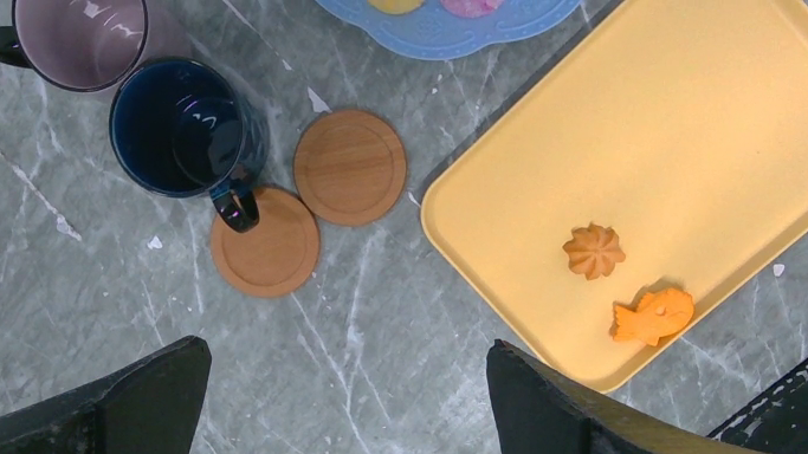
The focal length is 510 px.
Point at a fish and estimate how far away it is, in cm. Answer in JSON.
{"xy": [660, 316], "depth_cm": 39.3}
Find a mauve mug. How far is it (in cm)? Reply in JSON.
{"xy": [83, 40], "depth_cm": 37.7}
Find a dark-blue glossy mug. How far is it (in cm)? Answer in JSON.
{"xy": [187, 129], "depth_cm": 40.6}
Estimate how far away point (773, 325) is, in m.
0.406
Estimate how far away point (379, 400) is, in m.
0.436
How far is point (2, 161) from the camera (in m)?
0.426
